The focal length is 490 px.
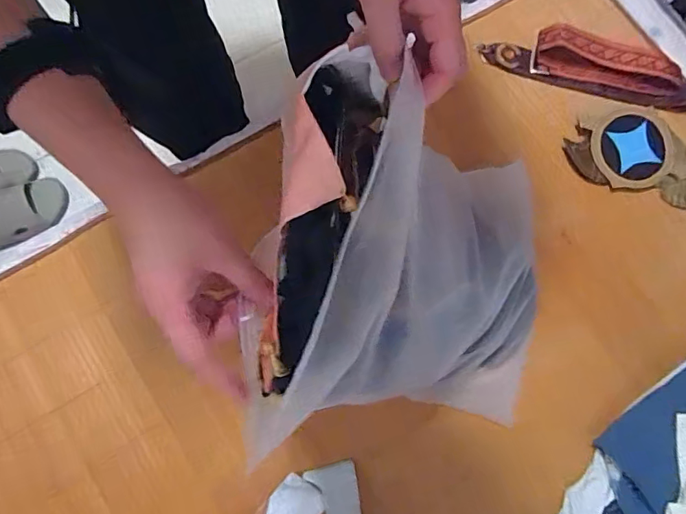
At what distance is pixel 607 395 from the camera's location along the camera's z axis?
56.2cm

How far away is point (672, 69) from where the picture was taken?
0.65m

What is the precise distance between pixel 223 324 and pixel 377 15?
231 millimetres

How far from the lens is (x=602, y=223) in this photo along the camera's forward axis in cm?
62.2

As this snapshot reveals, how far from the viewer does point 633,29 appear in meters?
0.69

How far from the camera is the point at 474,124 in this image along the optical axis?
62.8 centimetres

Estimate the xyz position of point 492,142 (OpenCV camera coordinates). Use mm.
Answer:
(197, -150, 624)

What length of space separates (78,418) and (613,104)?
80.2cm

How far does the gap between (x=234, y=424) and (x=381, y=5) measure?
47.4cm

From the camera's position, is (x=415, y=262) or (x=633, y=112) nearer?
(x=415, y=262)

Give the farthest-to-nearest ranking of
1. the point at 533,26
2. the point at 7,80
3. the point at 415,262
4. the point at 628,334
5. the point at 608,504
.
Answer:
the point at 533,26, the point at 628,334, the point at 608,504, the point at 415,262, the point at 7,80

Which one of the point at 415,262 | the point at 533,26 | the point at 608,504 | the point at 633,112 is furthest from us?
the point at 533,26

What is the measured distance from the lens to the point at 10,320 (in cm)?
63.2

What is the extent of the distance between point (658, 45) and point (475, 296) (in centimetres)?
50.5

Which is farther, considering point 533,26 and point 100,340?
point 533,26

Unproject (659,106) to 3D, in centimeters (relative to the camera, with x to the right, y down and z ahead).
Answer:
(44.1, -21.0, 64.6)

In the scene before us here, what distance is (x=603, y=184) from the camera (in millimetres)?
633

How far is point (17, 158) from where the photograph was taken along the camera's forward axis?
1117 millimetres

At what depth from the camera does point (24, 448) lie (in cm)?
59.4

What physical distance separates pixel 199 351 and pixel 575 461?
0.48 metres

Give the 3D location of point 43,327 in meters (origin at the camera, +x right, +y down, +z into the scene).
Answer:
(-0.368, 0.087, 0.628)

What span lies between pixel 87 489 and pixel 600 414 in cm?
60.6

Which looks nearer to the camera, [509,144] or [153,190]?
[153,190]
